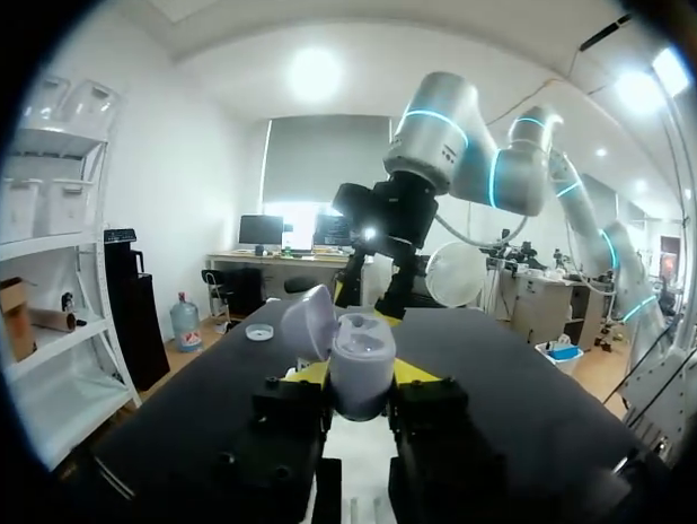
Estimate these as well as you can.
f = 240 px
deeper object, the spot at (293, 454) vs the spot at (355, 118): the spot at (355, 118)
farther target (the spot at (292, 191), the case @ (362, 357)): the spot at (292, 191)
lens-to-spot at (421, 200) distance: 0.26 m
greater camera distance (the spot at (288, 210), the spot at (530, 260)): the spot at (288, 210)
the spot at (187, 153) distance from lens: 1.70 m
